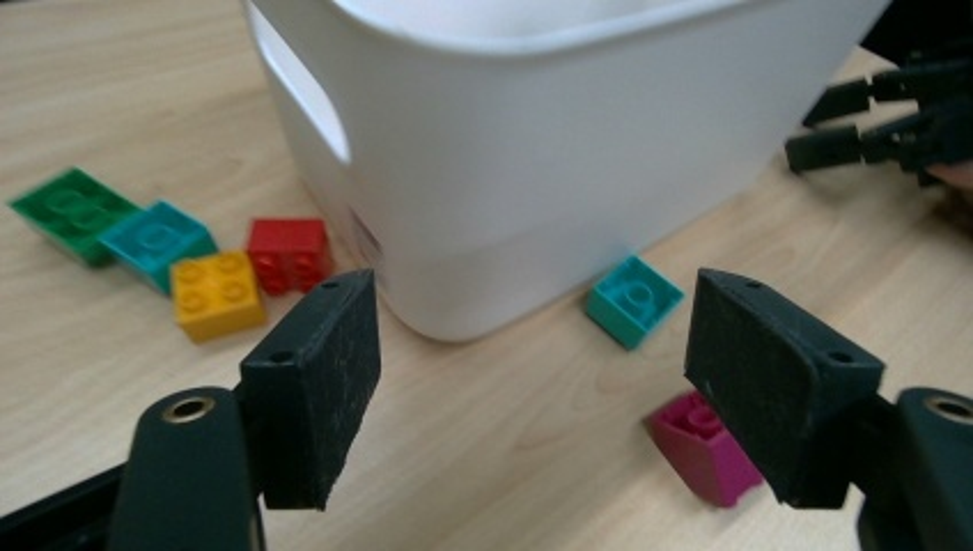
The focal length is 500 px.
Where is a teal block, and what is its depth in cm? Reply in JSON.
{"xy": [634, 299], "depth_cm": 23.8}
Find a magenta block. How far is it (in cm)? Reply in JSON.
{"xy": [694, 441], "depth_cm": 18.7}
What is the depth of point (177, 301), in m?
0.207
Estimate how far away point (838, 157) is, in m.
0.302
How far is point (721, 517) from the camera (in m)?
0.197
